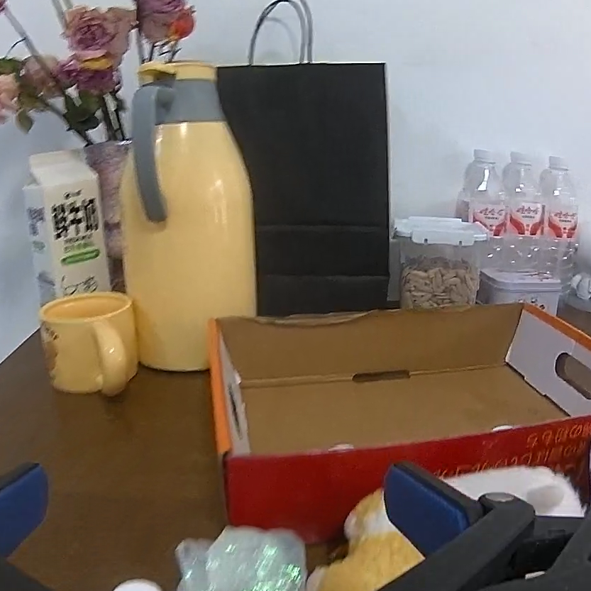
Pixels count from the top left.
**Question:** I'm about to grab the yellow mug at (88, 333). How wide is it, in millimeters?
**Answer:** I'd estimate 92 mm.

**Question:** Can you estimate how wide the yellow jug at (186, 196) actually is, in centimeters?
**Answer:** 13.2 cm or so.

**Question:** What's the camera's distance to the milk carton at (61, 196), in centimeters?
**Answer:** Roughly 57.0 cm from the viewpoint.

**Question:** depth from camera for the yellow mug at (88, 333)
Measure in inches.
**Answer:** 18.9 in, roughly.

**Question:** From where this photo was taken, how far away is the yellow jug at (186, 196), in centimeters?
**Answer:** Roughly 48.5 cm from the viewpoint.

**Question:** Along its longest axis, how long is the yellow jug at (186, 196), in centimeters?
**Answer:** Approximately 30.8 cm.

